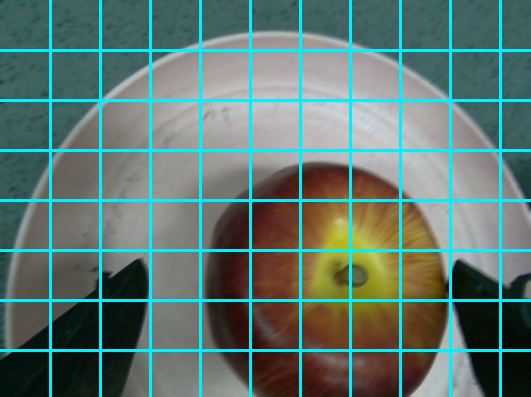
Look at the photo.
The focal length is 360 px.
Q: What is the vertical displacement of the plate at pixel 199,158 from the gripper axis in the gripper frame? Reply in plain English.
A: Relative to where the jaws point in the wrist view, the plate at pixel 199,158 is 3 millimetres up.
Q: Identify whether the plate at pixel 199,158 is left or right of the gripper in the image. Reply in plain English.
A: To line up with the plate at pixel 199,158, the gripper must shift left.
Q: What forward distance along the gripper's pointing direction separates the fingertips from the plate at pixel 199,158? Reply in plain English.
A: To be level with the plate at pixel 199,158, the gripper must still advance 76 millimetres.
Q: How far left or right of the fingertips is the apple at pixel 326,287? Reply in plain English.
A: Laterally, the apple at pixel 326,287 lies away from the gripper tips by 7 millimetres to the right.
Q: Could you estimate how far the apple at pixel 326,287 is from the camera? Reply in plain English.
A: Measured from the camera, the apple at pixel 326,287 is 94 millimetres away.
